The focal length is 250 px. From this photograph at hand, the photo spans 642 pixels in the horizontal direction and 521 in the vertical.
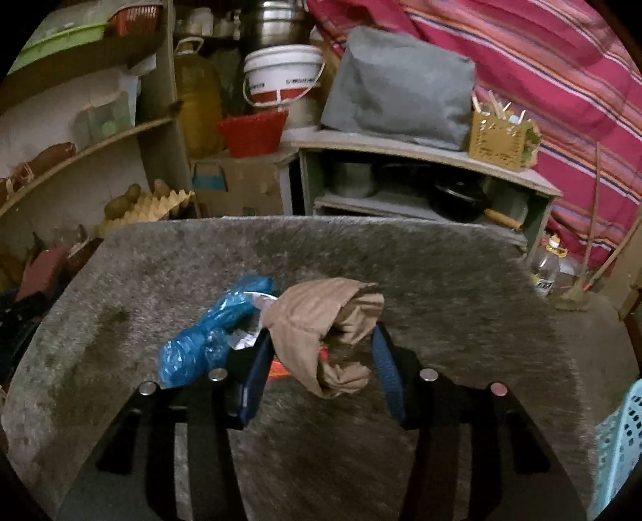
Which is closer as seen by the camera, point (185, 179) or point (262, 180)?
point (262, 180)

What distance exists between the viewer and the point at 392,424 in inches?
5.51

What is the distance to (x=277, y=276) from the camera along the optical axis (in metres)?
0.267

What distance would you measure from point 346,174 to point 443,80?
0.425 meters

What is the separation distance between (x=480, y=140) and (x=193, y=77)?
35.31 inches

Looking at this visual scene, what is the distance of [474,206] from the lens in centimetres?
57.5

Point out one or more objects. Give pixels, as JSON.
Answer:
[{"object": "crumpled tan paper bag", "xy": [325, 333]}]

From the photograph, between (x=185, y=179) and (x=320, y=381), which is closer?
(x=320, y=381)

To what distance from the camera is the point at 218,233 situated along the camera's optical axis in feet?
1.071

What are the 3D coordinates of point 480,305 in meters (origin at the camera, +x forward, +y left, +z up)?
(0.213, -0.162, -0.043)

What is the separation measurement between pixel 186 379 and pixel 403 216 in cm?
68.6

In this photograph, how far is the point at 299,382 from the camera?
0.564 ft

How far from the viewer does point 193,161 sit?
2.189 ft

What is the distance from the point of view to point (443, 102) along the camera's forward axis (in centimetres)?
49.3

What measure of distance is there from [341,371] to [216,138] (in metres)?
0.927

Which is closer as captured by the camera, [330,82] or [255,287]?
[255,287]

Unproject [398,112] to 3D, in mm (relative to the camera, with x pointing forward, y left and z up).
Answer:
(575, -215, 425)

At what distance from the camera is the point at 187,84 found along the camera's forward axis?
55.5 centimetres
